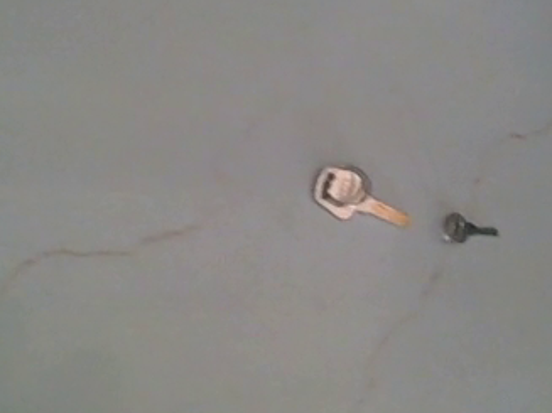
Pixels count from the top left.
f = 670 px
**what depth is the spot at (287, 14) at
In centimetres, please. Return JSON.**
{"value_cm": 31.6}

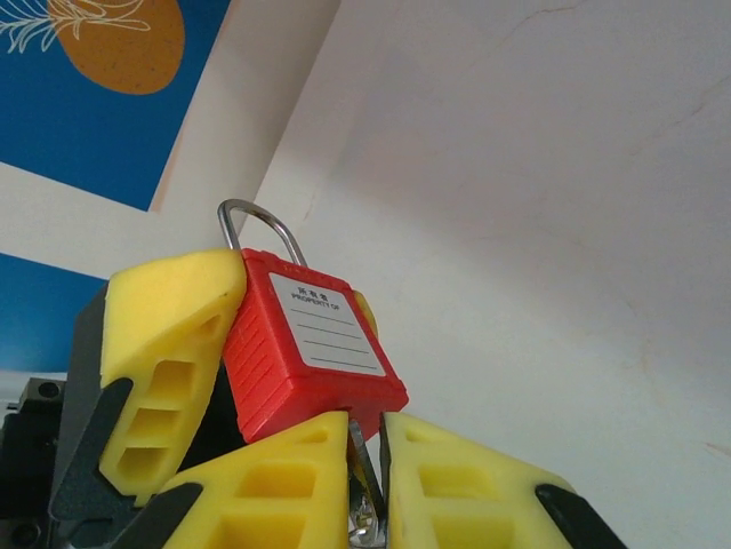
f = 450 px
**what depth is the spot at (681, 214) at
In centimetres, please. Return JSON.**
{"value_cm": 20.0}

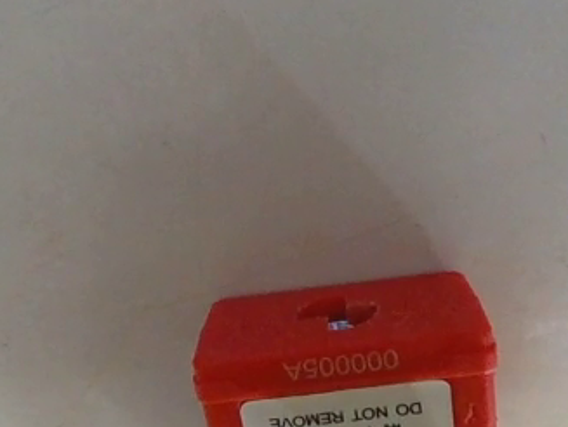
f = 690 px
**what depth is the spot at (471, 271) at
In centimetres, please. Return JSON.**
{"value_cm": 10.1}

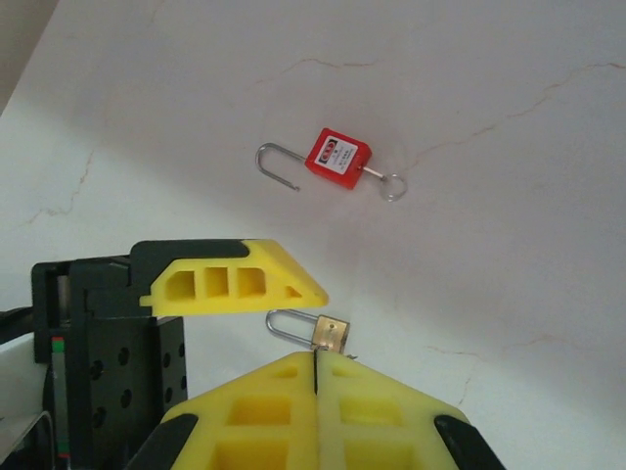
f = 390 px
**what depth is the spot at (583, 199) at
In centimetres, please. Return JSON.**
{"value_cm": 28.0}

